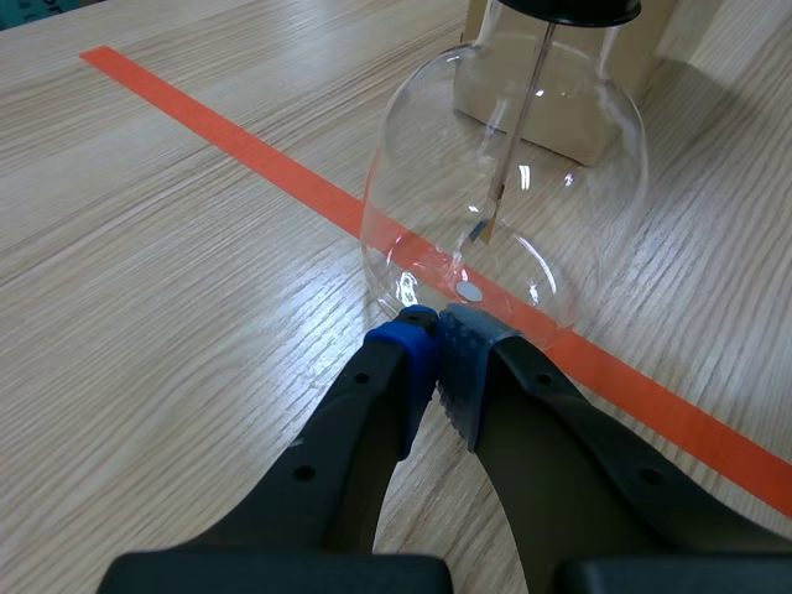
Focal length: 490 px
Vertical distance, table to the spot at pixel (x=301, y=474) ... 81 millimetres.
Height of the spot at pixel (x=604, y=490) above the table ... 83 millimetres.
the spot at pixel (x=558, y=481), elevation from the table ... 70 millimetres.
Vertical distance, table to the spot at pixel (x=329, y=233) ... 0 millimetres.
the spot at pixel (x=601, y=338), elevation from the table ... 0 millimetres.
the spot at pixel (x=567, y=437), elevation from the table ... 78 millimetres.
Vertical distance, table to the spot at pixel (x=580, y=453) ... 80 millimetres.
